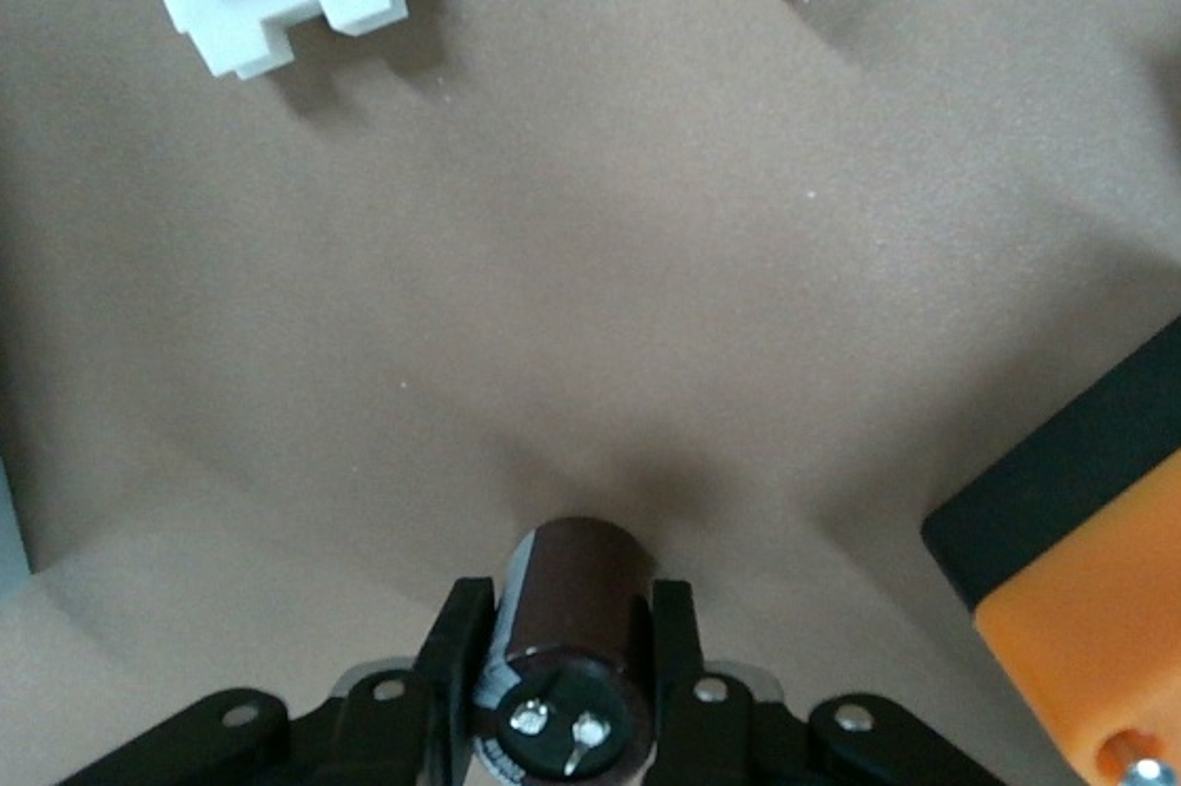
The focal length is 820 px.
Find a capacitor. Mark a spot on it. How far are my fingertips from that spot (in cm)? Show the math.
Where the fingertips would meet: at (570, 658), depth ≈ 16.4 cm
Capacitor: at (565, 679), depth ≈ 12.3 cm
Forward = object depth − fingertip depth = 12.3 − 16.4 = -4.1 cm
Right of the fingertips ≈ 0.2 cm
Down from the fingertips ≈ -1.3 cm
Distance = √(forward² + right² + down²) = √((-4.1)² + 0.2² + (-1.3)²) = 4.3 cm
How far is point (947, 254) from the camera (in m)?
0.150
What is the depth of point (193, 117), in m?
0.149
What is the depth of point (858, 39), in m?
0.142
